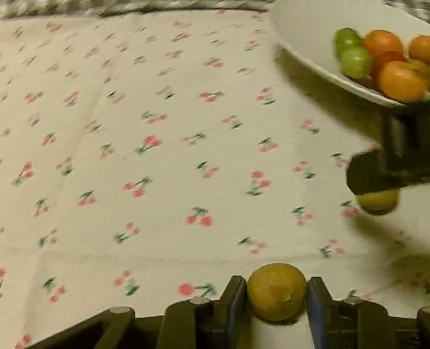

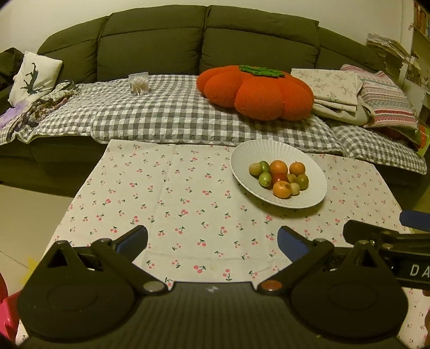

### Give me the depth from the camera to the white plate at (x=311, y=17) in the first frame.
~310 millimetres

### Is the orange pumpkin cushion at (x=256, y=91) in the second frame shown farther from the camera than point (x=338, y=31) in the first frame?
yes

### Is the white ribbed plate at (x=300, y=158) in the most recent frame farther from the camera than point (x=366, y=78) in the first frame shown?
yes

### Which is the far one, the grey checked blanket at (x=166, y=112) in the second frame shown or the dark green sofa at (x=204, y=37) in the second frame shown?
the dark green sofa

